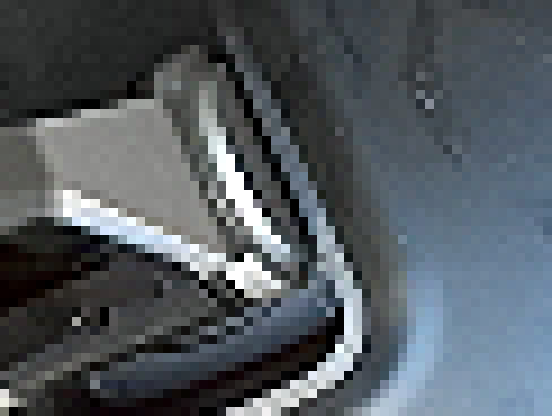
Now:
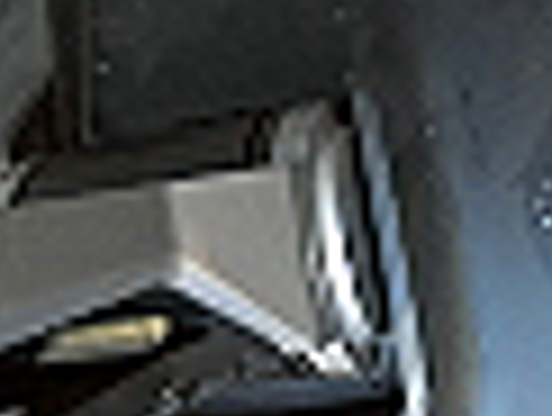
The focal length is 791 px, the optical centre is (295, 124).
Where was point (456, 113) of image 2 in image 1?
[326, 30]
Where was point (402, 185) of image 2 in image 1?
[291, 109]
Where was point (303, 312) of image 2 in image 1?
[207, 230]
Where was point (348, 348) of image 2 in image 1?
[267, 264]
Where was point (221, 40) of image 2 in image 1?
[101, 28]
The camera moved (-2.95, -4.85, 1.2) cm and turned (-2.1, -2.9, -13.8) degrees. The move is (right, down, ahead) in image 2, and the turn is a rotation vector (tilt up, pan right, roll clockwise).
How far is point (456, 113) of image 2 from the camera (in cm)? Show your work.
In image 1: (326, 30)
Lens distortion: small
Without the rotation = (326, 30) rotated by (2.1, 2.9, 13.8) degrees = (391, 15)
Shift in y = 15 - 113 = -98 px
Pixels from centre = 15 - 124 = -109 px
Depth = (focal length * move down - pixels from centre * move ahead) / shift = (791 * (-4.85) - (-109) * 1.2) / (-98) = (-3836.35 - (-130.8)) / (-98) = -3705.55 / (-98) = 37.8 cm
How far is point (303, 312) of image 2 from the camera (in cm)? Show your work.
In image 1: (207, 230)
Lens distortion: small
Without the rotation = (207, 230) rotated by (2.1, 2.9, 13.8) degrees = (228, 181)
Shift in y = 181 - 312 = -131 px
Pixels from centre = 181 - 124 = 57 px
Depth = (focal length * move down - pixels from centre * move ahead) / shift = (791 * (-4.85) - 57 * 1.2) / (-131) = (-3836.35 - 68.4) / (-131) = -3904.75 / (-131) = 29.8 cm
